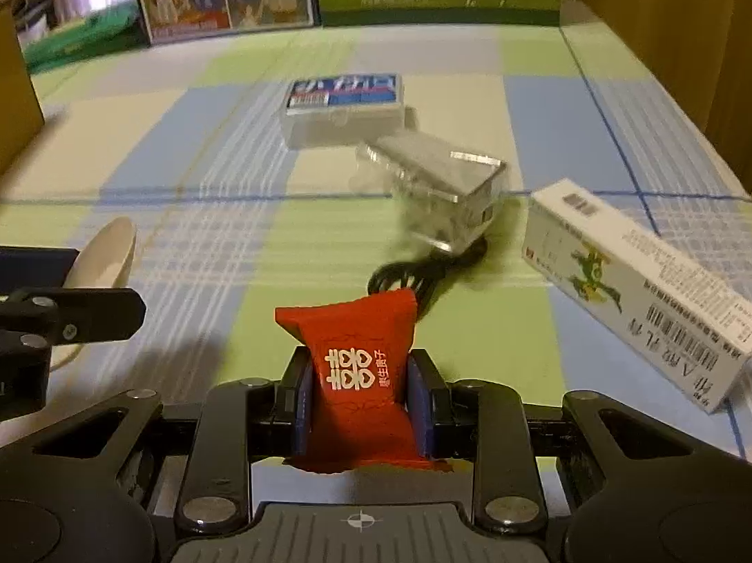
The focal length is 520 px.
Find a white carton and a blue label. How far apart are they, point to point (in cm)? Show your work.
White carton: pixel (677, 312), depth ≈ 17.4 cm
Blue label: pixel (347, 88), depth ≈ 35.4 cm
Gap across the image ≈ 18.9 cm
Depth gap = 35.4 − 17.4 = 18.0 cm
Straight-line distance = √(gap across the image² + depth gap²) = √(18.9² + 18.0²) = 26.1 cm
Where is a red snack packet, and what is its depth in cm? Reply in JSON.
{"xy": [359, 343], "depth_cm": 13.6}
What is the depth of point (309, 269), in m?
0.264
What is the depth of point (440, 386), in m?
0.107
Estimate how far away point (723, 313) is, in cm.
16.2
